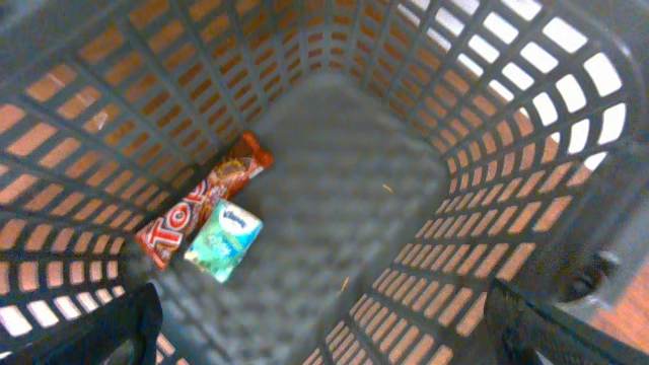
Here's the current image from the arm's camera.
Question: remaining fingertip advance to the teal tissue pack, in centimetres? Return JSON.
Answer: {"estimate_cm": 21.4}

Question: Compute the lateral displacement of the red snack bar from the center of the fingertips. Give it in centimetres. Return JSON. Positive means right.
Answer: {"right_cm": -13.7}

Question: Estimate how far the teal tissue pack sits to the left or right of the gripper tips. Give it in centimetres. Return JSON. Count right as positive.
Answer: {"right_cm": -10.6}

